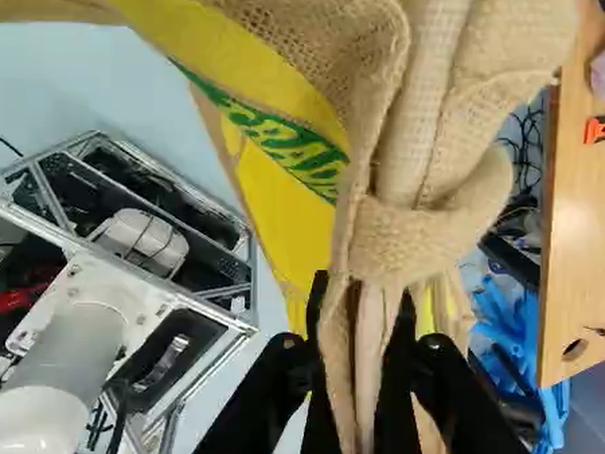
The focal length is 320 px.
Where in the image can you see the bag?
(434, 47)

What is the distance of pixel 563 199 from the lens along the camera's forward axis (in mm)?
535

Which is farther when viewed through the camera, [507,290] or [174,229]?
[507,290]

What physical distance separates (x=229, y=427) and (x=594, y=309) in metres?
0.937

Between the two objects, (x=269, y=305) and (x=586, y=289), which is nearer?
(x=586, y=289)

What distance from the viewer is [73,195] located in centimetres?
77.0

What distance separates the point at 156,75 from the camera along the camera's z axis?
0.926 m

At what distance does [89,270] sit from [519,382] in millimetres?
1788

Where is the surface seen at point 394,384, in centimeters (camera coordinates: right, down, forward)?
(3.1, 5.3, 10.8)

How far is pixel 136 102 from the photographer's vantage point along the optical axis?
0.957m

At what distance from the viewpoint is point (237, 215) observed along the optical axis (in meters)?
1.107

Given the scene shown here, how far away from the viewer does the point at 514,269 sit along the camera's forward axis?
39.73 inches

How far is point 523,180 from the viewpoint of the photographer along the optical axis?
124.1 cm

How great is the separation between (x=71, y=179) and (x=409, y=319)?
845mm

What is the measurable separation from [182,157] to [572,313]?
1140 millimetres

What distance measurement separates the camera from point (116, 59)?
2.952 ft

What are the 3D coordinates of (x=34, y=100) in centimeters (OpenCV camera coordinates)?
(-68.5, -33.2, 92.8)

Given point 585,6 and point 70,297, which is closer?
point 585,6
